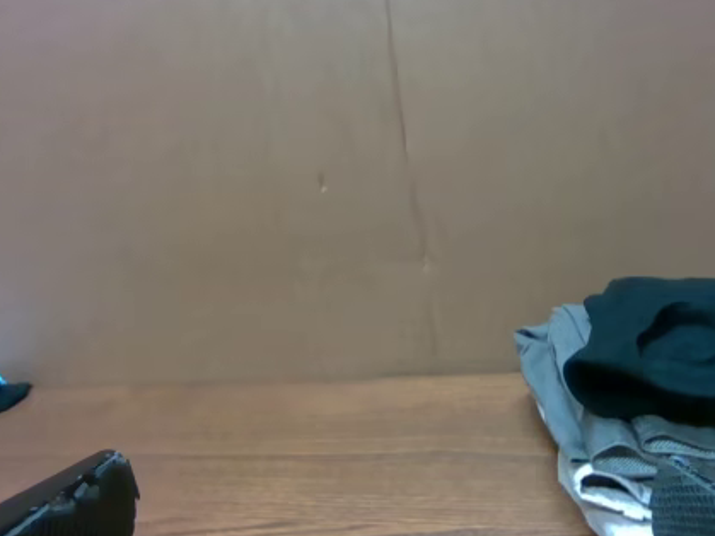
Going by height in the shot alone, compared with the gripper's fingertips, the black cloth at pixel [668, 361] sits higher.
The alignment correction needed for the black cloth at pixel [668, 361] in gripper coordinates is 17.8 cm to the right and 12.6 cm down.
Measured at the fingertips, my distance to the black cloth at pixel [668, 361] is 32.0 cm.
